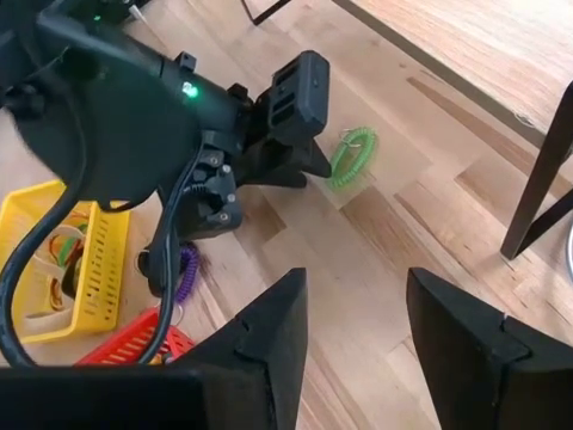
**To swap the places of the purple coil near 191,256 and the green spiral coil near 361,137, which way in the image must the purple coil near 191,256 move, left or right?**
Right

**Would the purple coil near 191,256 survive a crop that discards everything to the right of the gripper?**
Yes

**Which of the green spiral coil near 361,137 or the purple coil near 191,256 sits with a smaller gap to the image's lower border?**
The purple coil

